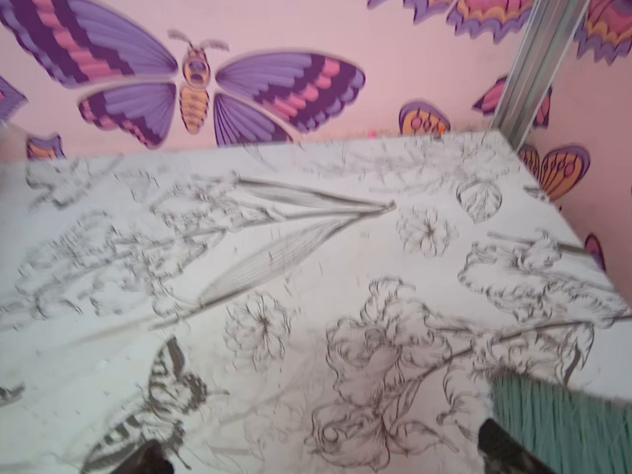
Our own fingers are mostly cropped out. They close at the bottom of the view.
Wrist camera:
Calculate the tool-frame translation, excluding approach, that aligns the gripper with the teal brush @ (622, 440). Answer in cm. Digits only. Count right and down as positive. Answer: 17.8, 8.5
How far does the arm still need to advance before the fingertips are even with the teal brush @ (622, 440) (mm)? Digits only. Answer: 72
